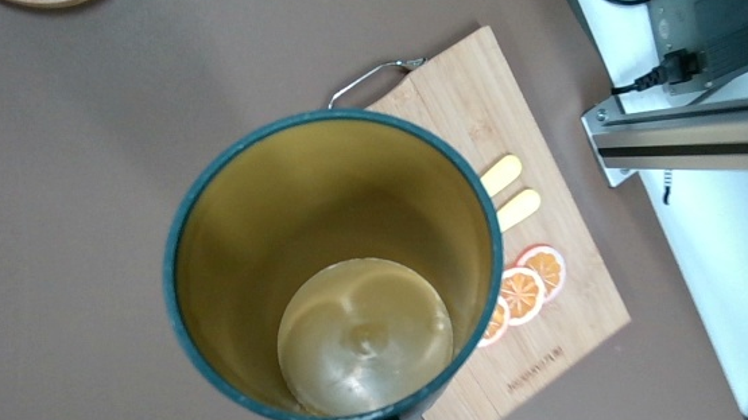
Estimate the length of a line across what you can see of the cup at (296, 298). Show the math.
Real size: about 6.5 cm
Edges: (166, 251), (464, 361)
Apparent size = sqrt((464 - 166)^2 + (361 - 251)^2) = 318 px
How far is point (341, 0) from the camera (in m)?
0.420
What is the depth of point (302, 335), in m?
0.159
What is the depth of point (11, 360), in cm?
40.6
